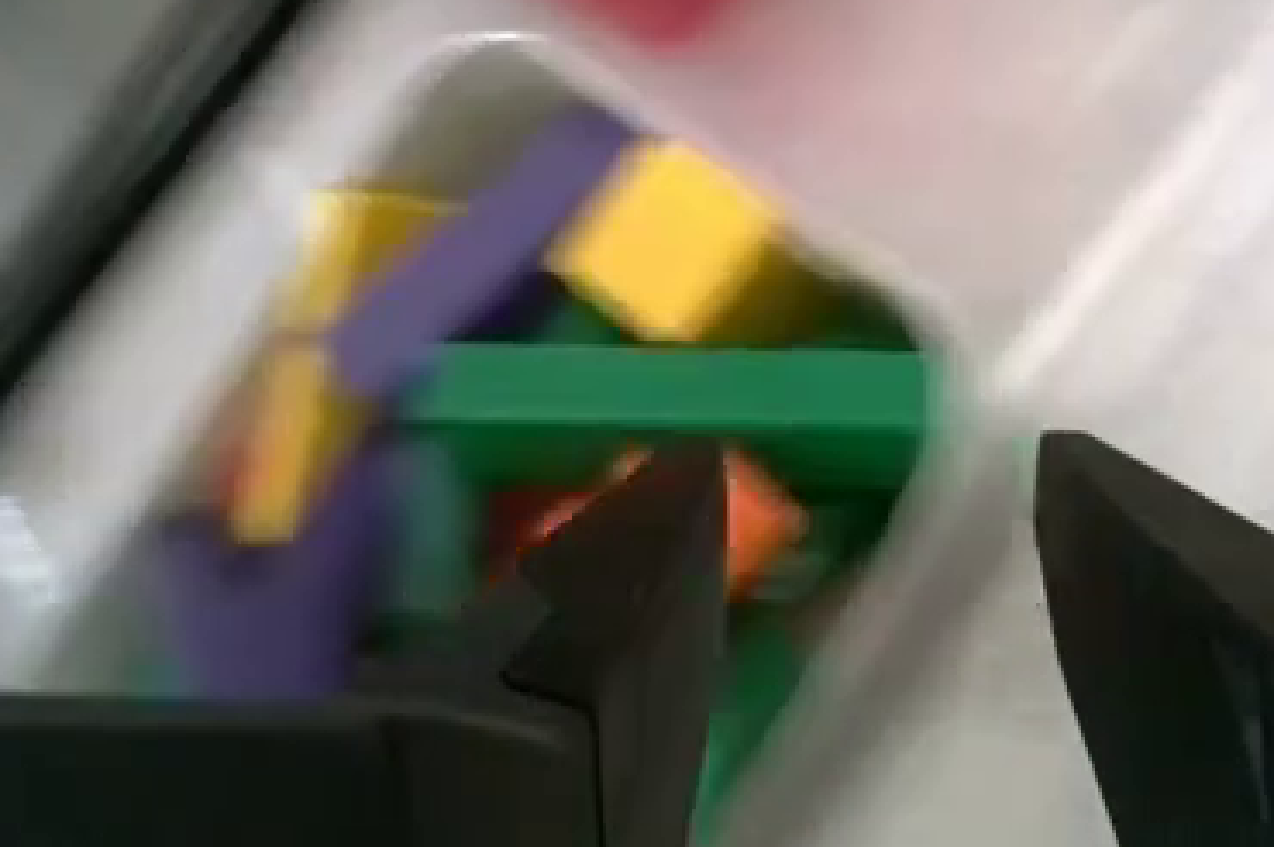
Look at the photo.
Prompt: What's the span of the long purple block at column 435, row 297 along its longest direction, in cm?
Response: Approximately 7.2 centimetres.

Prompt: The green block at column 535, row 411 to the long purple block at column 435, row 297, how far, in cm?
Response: Best guess: 4.1 centimetres.

